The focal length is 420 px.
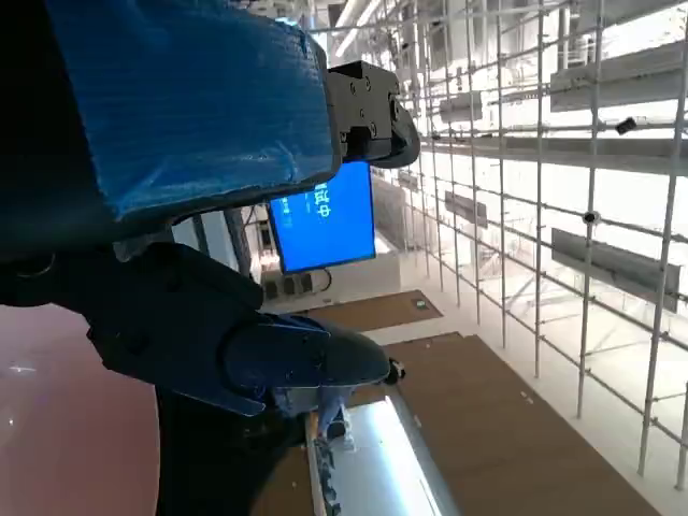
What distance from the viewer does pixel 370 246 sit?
148.2 cm

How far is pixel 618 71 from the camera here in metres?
2.216

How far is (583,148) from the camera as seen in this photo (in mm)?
2579

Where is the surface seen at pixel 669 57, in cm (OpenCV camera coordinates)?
(152.8, -95.1, 195.6)

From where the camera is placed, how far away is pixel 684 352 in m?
2.240

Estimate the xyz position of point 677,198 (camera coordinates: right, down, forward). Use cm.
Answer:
(164.9, -30.7, 205.2)

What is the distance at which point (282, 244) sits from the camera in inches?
55.11

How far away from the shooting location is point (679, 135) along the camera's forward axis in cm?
195.3

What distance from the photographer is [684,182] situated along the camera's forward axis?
2014mm

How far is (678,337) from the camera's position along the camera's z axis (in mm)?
2222

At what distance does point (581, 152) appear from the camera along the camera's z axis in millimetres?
2595

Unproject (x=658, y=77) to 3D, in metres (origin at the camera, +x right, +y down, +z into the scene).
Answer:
(1.531, -0.886, 2.024)
